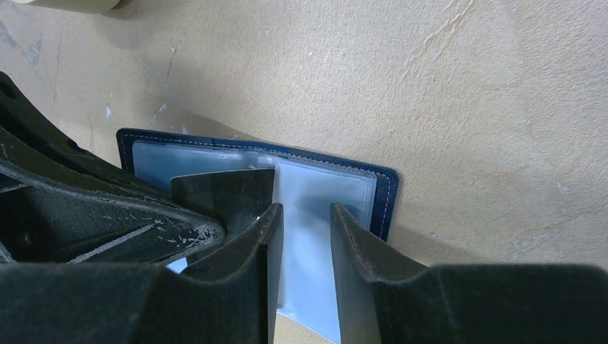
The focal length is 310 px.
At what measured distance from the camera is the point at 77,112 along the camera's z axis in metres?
0.232

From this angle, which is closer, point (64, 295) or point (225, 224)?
point (64, 295)

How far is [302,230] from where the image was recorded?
0.166 meters

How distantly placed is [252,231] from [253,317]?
0.037 meters

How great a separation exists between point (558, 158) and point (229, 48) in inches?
6.17

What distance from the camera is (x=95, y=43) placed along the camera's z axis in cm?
20.4

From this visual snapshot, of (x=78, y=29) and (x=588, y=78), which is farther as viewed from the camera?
(x=78, y=29)

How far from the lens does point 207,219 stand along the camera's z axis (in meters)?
0.160

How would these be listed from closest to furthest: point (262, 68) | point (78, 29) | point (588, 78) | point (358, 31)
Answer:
point (588, 78) → point (358, 31) → point (262, 68) → point (78, 29)

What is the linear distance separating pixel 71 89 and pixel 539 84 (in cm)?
28.7

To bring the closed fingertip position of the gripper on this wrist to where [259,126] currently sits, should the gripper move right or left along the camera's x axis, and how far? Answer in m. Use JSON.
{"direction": "left", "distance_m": 0.026}

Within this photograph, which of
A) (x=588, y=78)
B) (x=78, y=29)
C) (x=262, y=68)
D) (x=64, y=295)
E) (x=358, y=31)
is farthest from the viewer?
(x=78, y=29)

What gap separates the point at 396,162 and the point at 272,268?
75mm

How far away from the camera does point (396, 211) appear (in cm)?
14.9

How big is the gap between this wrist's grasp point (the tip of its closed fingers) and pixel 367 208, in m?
0.029

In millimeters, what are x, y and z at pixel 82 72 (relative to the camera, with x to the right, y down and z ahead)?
(-161, -74, 218)

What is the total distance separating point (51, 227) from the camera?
5.24 inches

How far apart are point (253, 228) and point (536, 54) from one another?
11.9cm

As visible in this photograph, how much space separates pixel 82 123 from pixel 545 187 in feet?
0.953

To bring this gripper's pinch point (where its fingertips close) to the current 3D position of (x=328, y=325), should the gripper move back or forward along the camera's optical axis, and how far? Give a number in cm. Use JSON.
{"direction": "forward", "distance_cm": 2.6}

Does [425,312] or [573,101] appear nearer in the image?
[425,312]

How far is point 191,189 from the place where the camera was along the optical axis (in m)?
0.157

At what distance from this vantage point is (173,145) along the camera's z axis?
16.7cm

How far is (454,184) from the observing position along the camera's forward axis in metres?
0.134

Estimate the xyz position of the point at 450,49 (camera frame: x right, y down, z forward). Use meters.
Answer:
(0.055, -0.050, 0.122)

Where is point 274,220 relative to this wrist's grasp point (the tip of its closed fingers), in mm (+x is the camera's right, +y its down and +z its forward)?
(-12, 1, -32)

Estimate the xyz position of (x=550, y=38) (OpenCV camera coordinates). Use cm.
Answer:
(8.5, -4.9, 10.8)
